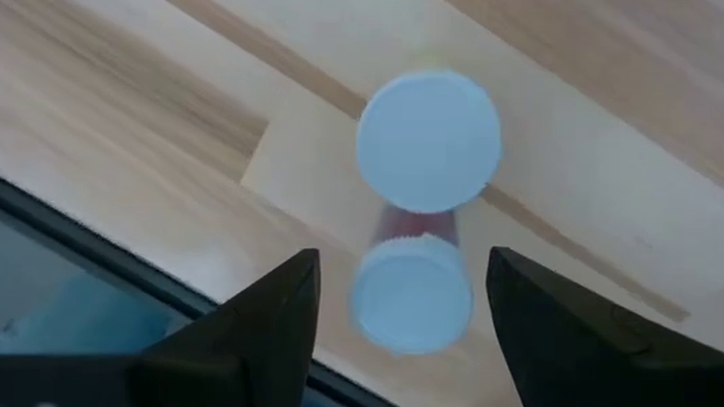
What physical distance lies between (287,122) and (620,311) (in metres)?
0.11

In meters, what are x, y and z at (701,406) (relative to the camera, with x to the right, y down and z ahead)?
(0.036, 0.022, 0.047)

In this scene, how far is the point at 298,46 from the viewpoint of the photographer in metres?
0.14

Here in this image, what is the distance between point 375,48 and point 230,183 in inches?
2.82

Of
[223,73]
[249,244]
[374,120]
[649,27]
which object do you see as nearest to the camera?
[374,120]

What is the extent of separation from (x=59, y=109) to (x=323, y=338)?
0.13 metres

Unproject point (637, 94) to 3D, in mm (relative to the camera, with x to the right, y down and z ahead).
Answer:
(81, -32, 127)

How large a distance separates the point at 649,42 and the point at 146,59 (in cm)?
15.4

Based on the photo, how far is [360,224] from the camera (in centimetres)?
16.0

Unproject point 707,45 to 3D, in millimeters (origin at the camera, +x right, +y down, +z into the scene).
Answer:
(96, -44, 119)

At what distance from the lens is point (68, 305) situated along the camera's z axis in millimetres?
197

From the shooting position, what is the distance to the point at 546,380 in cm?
7.9

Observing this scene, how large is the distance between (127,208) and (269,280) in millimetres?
114

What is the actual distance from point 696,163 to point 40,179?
23.3 centimetres

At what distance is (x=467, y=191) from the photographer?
0.08m

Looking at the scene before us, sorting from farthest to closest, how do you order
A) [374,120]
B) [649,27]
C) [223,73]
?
[223,73] → [649,27] → [374,120]

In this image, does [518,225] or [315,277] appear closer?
[315,277]

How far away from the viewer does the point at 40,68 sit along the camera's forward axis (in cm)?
15.2

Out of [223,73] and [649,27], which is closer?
[649,27]

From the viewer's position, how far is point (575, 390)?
7.0 cm

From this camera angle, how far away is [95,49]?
145 millimetres

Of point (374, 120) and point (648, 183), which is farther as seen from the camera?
point (648, 183)

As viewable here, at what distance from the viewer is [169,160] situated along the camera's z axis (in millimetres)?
160
